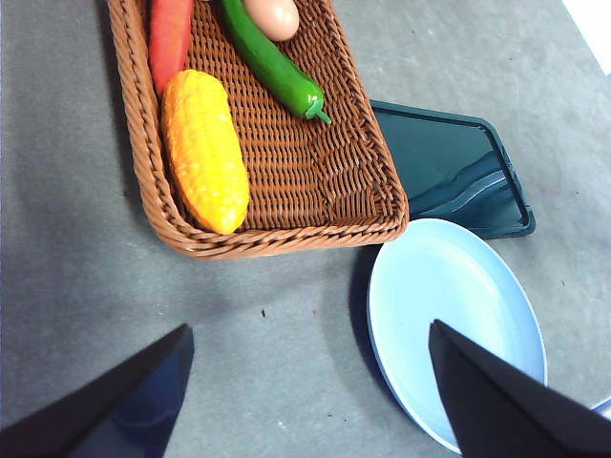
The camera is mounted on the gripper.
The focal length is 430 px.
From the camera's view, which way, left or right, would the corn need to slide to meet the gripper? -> right
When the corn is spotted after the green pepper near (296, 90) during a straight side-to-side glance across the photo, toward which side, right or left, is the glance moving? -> left
